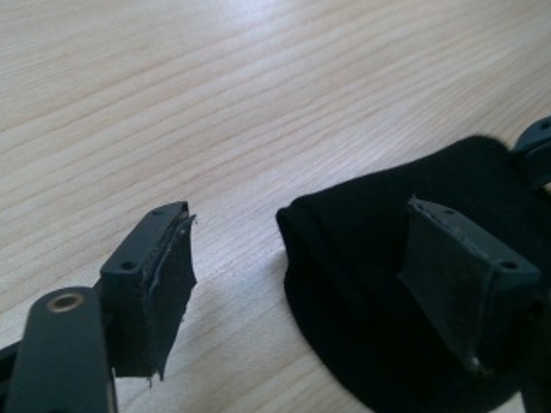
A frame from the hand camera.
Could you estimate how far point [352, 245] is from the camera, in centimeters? About 11.2 centimeters.
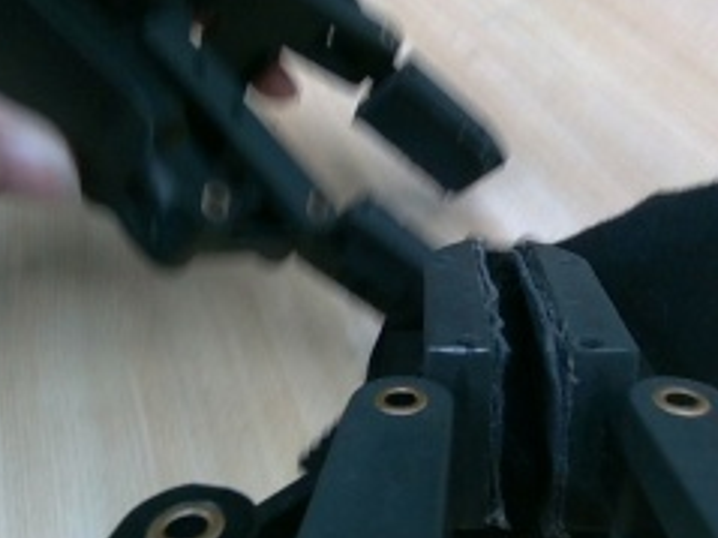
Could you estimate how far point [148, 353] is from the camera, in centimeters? About 18.8 centimeters.
